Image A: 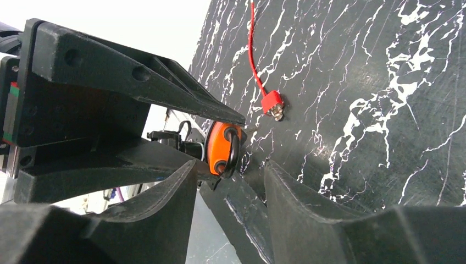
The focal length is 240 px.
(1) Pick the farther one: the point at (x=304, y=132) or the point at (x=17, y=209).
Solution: point at (x=304, y=132)
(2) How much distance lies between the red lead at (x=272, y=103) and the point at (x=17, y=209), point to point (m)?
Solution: 0.383
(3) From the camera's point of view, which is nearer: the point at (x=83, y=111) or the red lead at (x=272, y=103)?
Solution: point at (x=83, y=111)
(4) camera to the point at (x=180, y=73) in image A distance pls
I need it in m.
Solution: 0.188
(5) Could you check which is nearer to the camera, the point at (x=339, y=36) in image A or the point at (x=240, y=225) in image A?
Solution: point at (x=339, y=36) in image A
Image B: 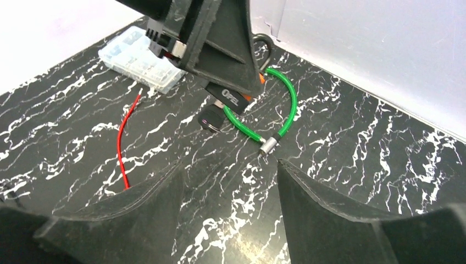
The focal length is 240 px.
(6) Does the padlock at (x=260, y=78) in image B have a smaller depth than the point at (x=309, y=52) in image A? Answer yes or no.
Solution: yes
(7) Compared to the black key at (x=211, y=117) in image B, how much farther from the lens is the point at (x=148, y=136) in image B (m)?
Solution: 0.289
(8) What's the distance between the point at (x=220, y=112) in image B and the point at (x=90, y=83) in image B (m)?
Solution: 0.507
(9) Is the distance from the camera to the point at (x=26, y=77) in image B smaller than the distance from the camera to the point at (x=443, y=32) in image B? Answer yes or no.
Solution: no
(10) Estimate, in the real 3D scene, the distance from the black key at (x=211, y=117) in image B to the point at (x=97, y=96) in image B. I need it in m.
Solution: 0.466
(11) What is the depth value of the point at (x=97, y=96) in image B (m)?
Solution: 0.566
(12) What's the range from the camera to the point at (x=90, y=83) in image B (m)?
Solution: 0.585
